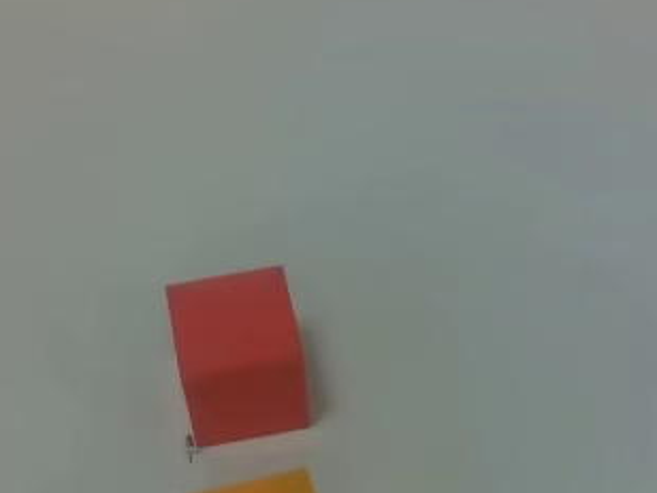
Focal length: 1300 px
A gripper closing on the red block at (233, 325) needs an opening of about 0.04 m.
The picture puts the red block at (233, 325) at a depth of 0.42 m.
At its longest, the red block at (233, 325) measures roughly 0.06 m.
